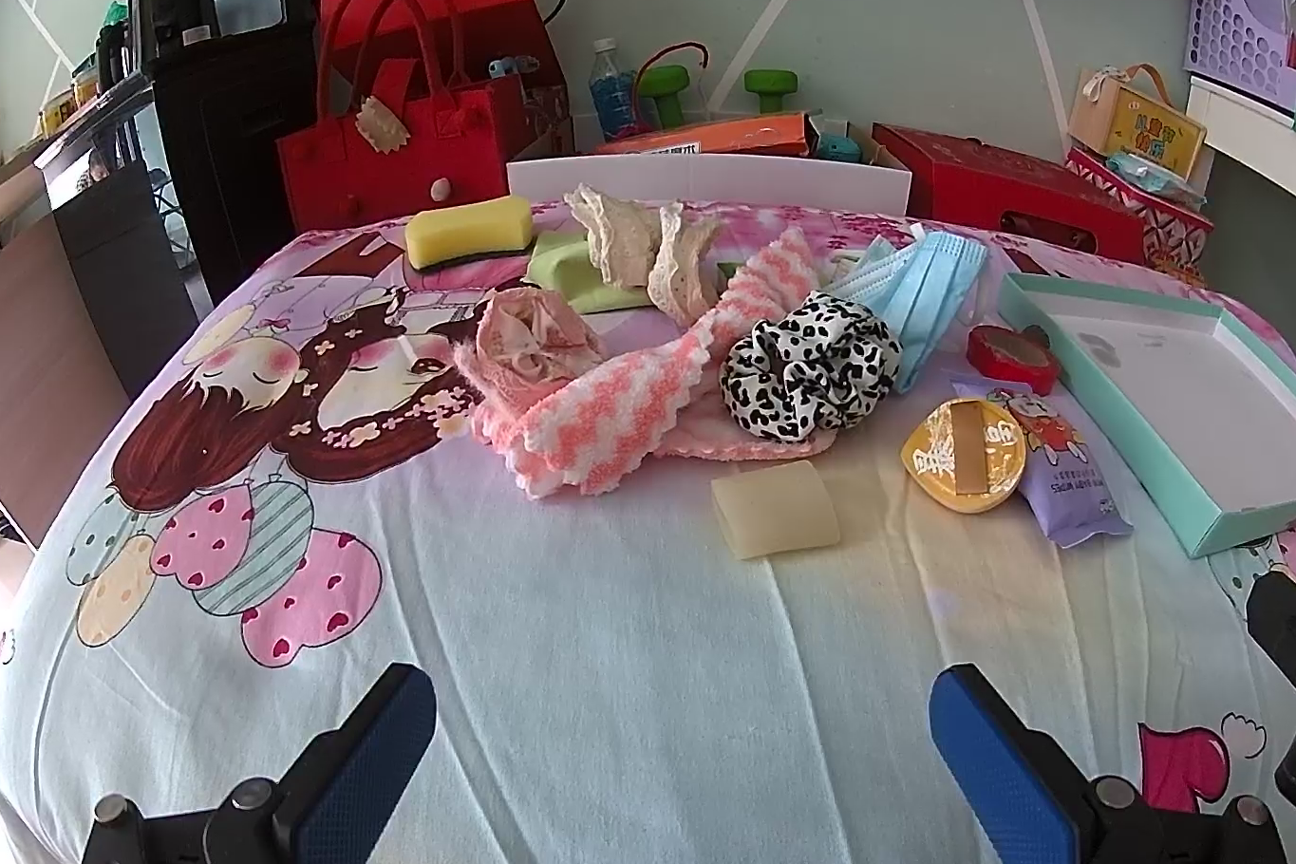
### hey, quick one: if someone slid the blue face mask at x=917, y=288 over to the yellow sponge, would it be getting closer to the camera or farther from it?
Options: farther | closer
farther

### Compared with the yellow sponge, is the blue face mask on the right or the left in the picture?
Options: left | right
right

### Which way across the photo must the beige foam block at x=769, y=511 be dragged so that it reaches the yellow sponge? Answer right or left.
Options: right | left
left

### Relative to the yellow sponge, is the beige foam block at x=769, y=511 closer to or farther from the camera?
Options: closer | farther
closer

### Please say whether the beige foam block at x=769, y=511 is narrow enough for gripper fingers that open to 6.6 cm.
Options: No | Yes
Yes

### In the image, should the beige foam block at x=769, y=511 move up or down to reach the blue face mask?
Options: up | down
up

